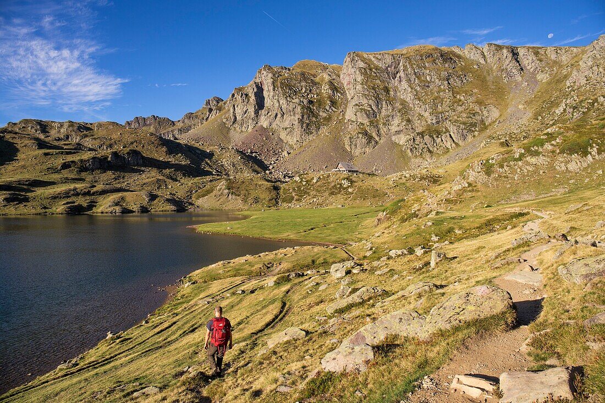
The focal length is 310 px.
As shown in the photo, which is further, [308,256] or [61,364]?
[308,256]

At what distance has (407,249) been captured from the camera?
60.4 m

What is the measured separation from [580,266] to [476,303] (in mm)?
7942

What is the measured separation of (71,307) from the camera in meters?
58.6

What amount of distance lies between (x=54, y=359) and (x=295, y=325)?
3543cm

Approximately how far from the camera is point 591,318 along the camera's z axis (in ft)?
47.7

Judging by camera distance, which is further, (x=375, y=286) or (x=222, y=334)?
(x=375, y=286)

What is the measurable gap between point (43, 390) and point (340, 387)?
34.0 metres

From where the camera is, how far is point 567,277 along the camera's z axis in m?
20.0

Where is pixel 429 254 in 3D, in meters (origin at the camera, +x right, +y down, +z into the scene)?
(19.07, 7.99, 45.91)

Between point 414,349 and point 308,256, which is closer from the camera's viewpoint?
point 414,349

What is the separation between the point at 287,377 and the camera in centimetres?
1870

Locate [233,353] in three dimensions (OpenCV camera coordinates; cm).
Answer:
(-610, 1345, 2706)

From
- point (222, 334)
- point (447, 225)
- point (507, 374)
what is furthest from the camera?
point (447, 225)

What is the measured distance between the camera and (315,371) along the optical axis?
1800cm

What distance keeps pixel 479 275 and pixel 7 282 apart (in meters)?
97.9

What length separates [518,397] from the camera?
10.4 meters

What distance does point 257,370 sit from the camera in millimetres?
21375

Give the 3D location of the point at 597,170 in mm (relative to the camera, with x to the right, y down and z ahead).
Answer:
(71669, -7614, 74438)

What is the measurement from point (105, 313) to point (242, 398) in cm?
5202

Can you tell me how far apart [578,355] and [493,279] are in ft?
47.8

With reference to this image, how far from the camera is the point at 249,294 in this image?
177 ft

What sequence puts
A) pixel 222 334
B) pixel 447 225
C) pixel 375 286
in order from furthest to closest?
pixel 447 225 → pixel 375 286 → pixel 222 334
